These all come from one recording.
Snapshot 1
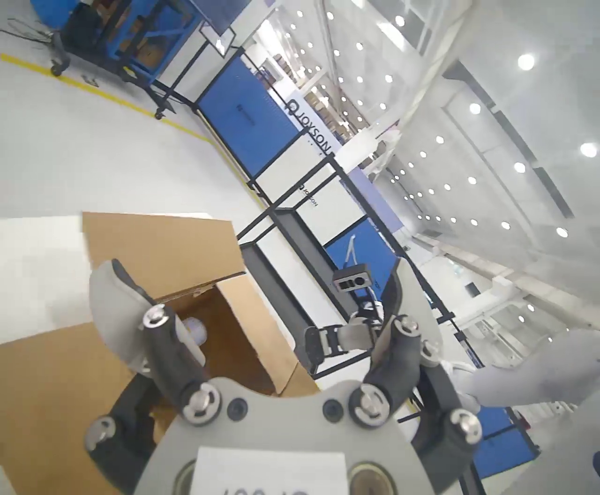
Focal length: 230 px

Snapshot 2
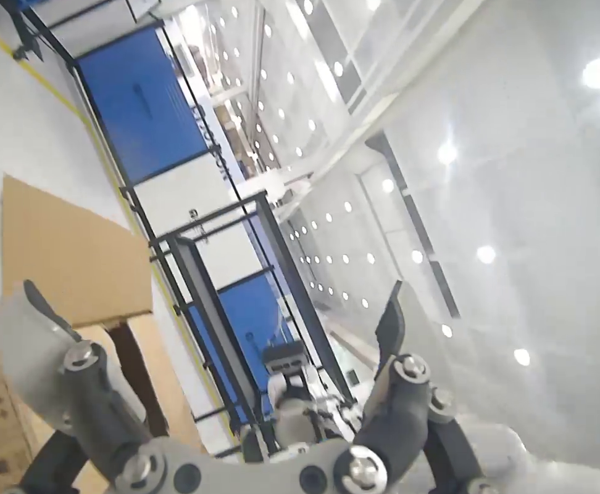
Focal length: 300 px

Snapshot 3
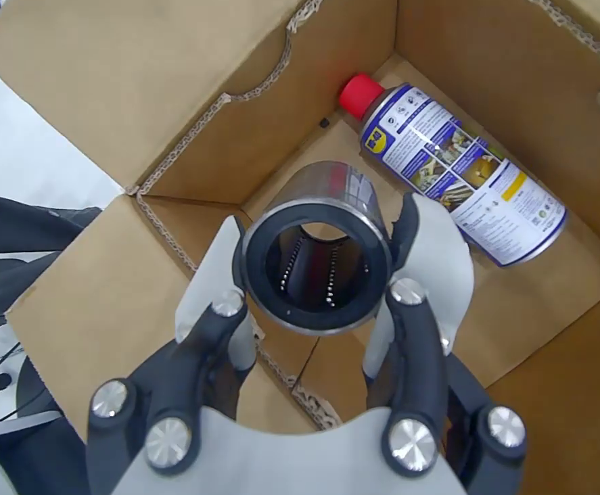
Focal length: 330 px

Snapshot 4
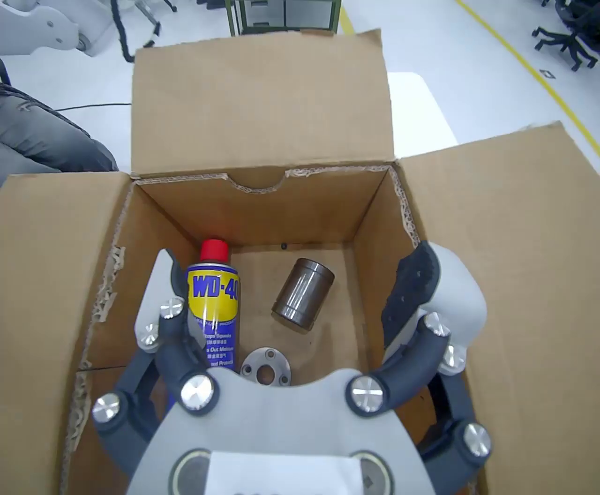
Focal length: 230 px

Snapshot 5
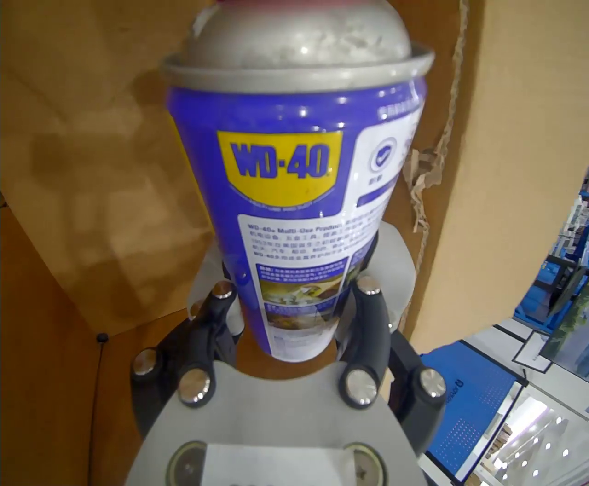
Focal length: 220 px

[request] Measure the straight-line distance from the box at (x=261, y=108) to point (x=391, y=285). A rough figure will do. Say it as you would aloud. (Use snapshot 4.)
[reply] Nineteen centimetres.
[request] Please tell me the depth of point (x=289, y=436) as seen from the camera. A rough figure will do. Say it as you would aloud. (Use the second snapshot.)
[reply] Thirty-nine centimetres.
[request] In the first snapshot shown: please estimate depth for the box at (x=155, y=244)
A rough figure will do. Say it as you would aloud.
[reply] Thirty-three centimetres.
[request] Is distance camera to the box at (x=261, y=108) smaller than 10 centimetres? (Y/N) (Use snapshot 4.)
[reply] N.
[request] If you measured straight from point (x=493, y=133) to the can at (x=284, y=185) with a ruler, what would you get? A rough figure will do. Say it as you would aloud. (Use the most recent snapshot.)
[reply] Twelve centimetres.
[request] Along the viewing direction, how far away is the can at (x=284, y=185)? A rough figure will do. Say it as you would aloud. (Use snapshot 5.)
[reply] Five centimetres.
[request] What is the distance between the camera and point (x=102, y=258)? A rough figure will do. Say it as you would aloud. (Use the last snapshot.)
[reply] Eighteen centimetres.
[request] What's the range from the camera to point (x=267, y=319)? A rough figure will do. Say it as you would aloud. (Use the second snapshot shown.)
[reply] Three hundred eleven centimetres.
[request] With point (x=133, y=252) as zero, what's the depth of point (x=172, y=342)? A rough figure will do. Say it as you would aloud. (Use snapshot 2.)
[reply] Two hundred twenty-three centimetres.
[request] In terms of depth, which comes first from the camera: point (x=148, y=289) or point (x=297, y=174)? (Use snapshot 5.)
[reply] Point (x=297, y=174).
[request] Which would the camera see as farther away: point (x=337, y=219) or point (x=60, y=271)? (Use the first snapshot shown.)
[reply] Point (x=337, y=219).
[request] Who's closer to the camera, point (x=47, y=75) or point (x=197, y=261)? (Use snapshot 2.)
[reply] Point (x=197, y=261).
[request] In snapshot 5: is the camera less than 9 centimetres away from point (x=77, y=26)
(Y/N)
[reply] N.
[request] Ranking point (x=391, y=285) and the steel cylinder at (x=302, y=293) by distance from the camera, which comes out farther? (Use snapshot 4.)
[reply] The steel cylinder at (x=302, y=293).
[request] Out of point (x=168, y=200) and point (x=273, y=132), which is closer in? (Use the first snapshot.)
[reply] Point (x=168, y=200).
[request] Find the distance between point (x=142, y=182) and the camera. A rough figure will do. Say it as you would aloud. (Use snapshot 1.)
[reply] One hundred sixty-one centimetres.
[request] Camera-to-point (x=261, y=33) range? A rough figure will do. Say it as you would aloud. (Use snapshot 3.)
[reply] Sixteen centimetres.
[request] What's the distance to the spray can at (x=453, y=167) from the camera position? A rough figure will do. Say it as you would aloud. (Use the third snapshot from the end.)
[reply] Twenty-three centimetres.
